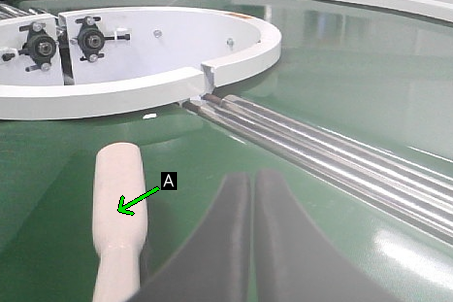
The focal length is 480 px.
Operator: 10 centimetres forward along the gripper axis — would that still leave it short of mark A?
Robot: yes
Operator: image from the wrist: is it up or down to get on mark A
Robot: down
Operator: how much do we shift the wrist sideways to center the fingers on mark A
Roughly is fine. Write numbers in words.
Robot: left nine centimetres
